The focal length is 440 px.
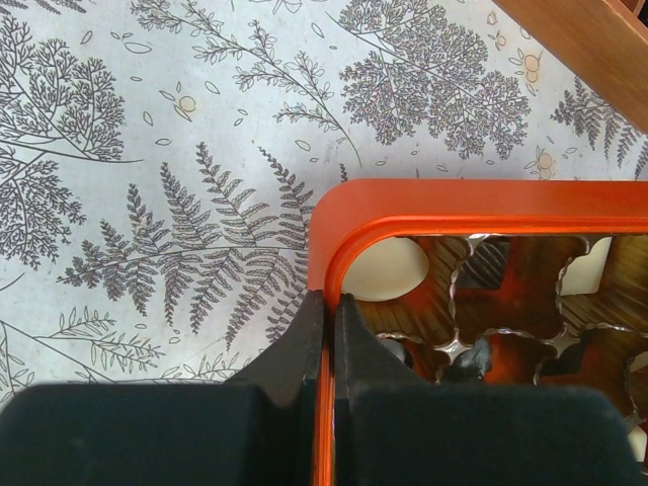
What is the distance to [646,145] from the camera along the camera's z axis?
0.289 metres

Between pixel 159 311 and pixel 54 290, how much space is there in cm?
4.6

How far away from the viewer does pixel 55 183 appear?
195 mm

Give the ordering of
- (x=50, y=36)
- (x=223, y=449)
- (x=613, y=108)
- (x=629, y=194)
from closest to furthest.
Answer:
(x=223, y=449) < (x=629, y=194) < (x=50, y=36) < (x=613, y=108)

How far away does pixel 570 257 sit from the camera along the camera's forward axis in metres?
0.163

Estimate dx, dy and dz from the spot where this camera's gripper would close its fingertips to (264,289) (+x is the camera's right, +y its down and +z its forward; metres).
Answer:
(-0.033, 0.003, 0.074)

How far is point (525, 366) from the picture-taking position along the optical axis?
175 millimetres

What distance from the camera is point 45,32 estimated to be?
191 millimetres

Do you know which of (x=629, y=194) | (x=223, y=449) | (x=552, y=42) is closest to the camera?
(x=223, y=449)

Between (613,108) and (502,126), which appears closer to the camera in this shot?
(502,126)

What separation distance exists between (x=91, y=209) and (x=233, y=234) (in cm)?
6.4

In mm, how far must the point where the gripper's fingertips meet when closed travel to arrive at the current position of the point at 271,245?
81

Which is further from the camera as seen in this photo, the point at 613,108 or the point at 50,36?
the point at 613,108

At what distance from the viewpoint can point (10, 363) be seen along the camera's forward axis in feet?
0.637

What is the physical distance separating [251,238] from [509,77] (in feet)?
0.590

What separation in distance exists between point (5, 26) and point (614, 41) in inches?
11.69

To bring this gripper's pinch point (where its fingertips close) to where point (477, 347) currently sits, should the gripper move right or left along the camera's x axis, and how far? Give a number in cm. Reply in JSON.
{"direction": "right", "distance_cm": 5.6}

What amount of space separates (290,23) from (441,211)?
0.468 feet

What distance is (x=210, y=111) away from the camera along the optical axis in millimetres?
211

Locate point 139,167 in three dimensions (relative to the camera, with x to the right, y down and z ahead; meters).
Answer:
(-0.086, -0.035, 0.204)

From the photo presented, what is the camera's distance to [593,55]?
247 millimetres

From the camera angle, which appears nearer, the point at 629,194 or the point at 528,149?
the point at 629,194

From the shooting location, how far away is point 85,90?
196 mm

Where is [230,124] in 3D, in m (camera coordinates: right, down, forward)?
(-0.046, -0.058, 0.214)

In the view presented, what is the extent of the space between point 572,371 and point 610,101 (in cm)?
19.1

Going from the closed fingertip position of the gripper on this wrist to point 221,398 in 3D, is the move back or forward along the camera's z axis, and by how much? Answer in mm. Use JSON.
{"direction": "back", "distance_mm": 116}

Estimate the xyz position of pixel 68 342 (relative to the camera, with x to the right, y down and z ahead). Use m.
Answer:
(-0.116, 0.045, 0.200)
